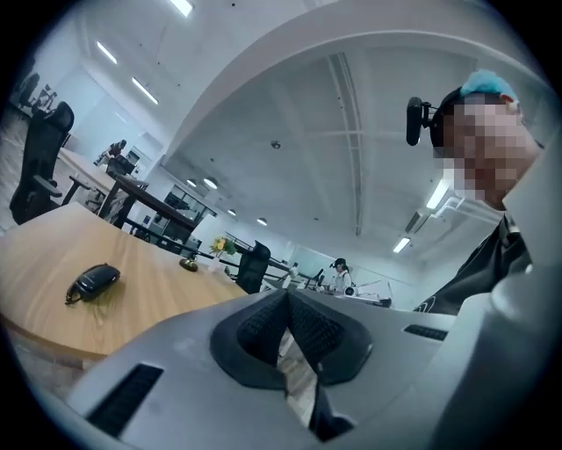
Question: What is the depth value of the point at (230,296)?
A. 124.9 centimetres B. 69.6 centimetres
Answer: B

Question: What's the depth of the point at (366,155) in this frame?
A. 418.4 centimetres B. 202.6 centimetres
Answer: B

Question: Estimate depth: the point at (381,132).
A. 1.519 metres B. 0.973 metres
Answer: A

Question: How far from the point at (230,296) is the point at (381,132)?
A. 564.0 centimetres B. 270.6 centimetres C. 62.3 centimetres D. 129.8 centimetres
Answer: B

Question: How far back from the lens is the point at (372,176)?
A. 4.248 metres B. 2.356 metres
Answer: B

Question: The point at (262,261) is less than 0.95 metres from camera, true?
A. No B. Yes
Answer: A

